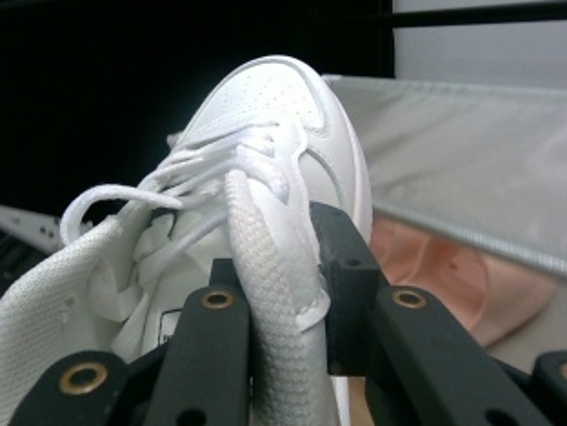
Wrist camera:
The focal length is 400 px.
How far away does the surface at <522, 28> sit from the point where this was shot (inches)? 57.0 in
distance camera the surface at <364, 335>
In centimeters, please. 7.8 cm
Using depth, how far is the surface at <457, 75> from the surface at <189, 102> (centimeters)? 112.4 cm
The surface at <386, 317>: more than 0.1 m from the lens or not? No
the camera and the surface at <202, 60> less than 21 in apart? No
